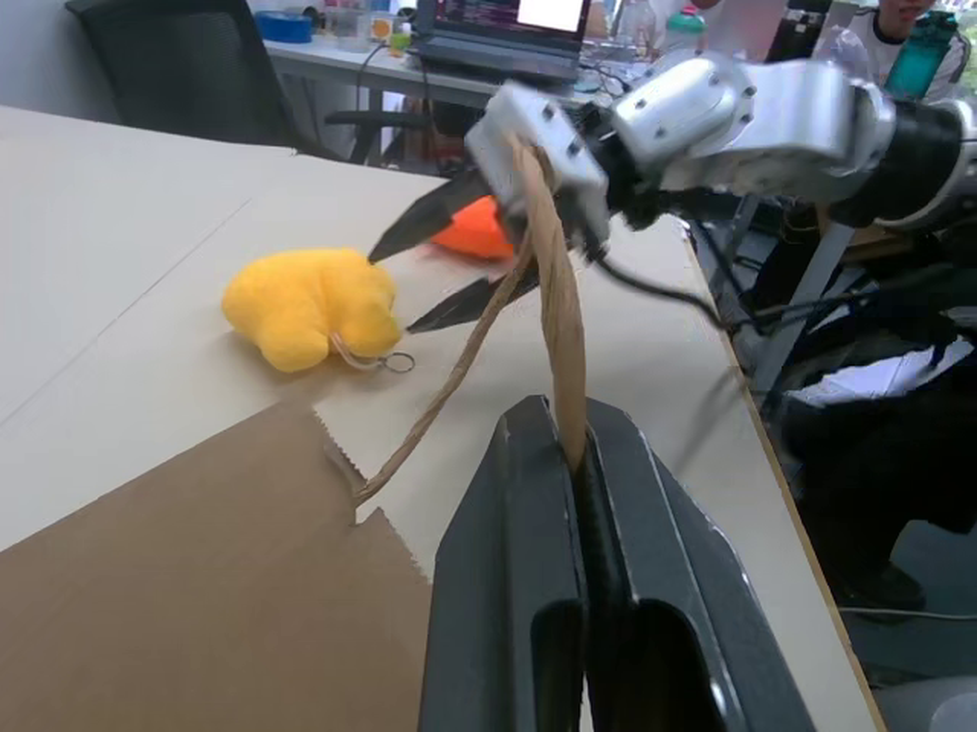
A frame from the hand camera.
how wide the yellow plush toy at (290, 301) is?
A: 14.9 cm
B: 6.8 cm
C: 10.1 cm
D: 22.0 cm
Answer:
C
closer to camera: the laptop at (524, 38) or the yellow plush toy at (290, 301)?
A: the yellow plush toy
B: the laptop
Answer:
A
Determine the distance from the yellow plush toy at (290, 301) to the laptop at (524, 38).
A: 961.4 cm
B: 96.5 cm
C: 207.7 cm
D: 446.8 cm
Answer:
B
